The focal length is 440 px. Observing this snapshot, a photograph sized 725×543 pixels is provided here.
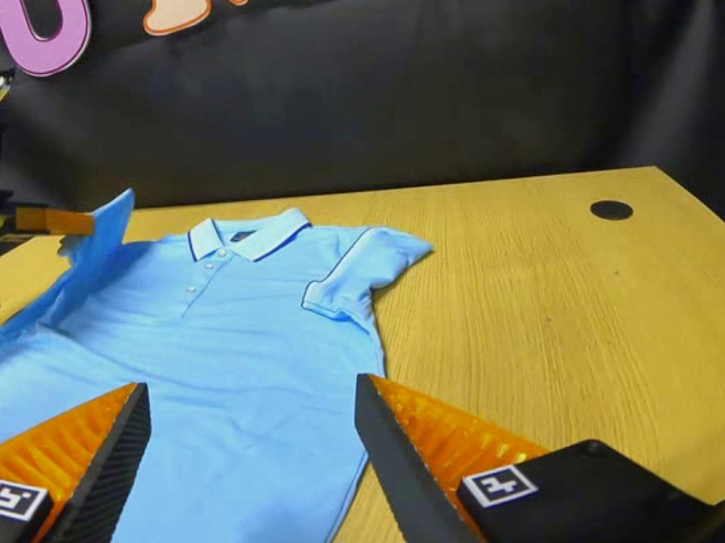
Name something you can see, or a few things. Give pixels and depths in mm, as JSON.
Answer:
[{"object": "black cloth wall", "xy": [326, 74], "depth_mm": 553}, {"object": "yellow wooden table", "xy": [591, 339], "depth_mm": 292}, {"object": "light blue short-sleeved polo shirt", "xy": [207, 366], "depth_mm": 321}]

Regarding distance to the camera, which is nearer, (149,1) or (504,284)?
(504,284)

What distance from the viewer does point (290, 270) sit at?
462 millimetres

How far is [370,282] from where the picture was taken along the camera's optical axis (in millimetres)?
391

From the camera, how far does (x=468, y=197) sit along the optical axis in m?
0.581

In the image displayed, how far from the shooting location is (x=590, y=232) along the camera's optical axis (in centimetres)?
43.5

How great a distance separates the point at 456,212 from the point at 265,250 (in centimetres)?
25.1

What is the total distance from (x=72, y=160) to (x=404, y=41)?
65.2 centimetres

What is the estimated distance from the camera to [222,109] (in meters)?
0.590

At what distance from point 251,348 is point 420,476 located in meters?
0.266

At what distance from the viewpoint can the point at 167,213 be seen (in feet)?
2.239

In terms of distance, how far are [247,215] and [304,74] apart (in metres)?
0.263

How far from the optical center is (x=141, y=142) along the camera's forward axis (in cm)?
62.6

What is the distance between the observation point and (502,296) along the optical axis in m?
0.365

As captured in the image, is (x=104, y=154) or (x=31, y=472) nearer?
(x=31, y=472)

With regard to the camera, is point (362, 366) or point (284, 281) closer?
point (362, 366)

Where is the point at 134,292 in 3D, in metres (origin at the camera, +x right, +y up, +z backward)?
(-0.256, -0.034, -0.436)

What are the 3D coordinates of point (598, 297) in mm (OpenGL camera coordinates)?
(212, -35, -334)
